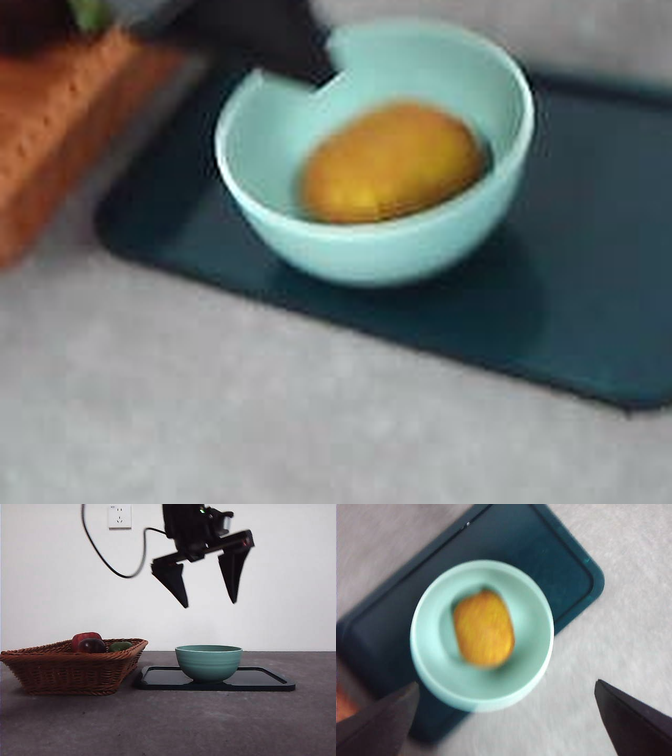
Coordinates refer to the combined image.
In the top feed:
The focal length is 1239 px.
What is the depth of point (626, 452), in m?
0.425
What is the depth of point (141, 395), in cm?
48.8
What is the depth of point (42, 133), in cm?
50.5
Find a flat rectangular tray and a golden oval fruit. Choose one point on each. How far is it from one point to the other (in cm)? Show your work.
Flat rectangular tray: pixel (639, 246), depth: about 47.7 cm
Golden oval fruit: pixel (395, 163), depth: about 47.4 cm
Difference across the image: about 9.9 cm
Depth difference = 47.7 - 47.4 = 0.3 cm
Total distance = sqrt(difference across the image^2 + depth difference^2) = sqrt(9.9^2 + 0.3^2) = 9.9 cm
